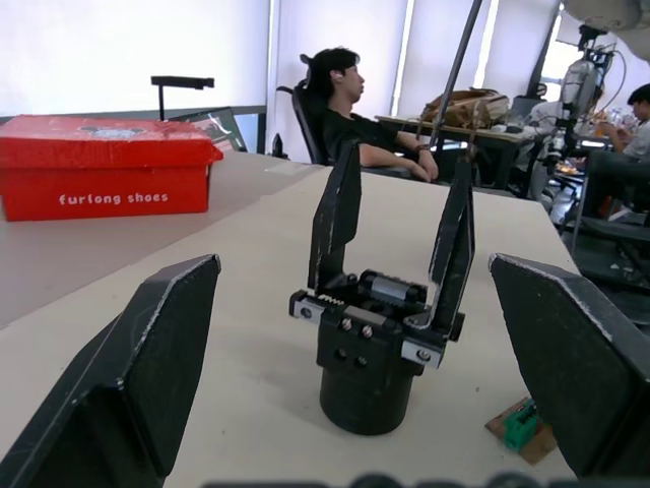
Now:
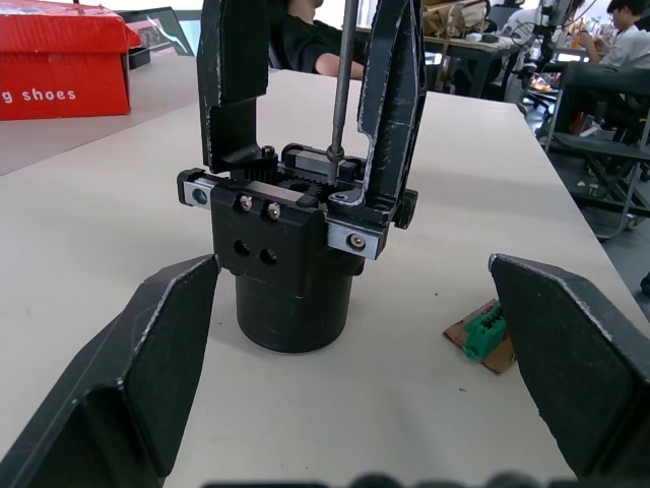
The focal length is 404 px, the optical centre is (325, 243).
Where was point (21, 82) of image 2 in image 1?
[129, 189]
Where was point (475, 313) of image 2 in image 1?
[511, 409]
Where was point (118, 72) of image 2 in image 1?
[202, 180]
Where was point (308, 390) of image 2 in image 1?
[380, 467]
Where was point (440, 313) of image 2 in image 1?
[481, 407]
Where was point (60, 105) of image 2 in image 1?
[155, 205]
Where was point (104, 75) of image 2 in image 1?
[191, 182]
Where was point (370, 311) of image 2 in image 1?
[423, 403]
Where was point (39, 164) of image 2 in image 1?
[143, 259]
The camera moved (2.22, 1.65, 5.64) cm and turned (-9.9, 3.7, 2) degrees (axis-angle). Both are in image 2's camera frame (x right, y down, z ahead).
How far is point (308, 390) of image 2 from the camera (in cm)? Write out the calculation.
Match in image 1: (380, 467)
Lens distortion: small
With the camera's turn undone = (380, 467) rotated by (9.9, -3.7, -2) degrees = (356, 380)
Parallax in x = 356 - 308 = 48 px
Pixels from centre = 356 - 325 = 31 px
Depth = (focal length × move right - pixels from centre × move ahead) / parallax = (404 × 2.22 - 31 × 5.64) / 48 = (896.88 - 174.84) / 48 = 722.04 / 48 = 15.0 cm
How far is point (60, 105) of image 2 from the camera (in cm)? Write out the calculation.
Match in image 1: (155, 205)
Lens distortion: small
With the camera's turn undone = (155, 205) rotated by (9.9, -3.7, -2) degrees = (115, 137)
Parallax in x = 115 - 60 = 55 px
Pixels from centre = 115 - 325 = -210 px
Depth = (focal length × move right - pixels from centre × move ahead) / parallax = (404 × 2.22 - (-210) × 5.64) / 55 = (896.88 - (-1184.4)) / 55 = 2081.28 / 55 = 37.8 cm
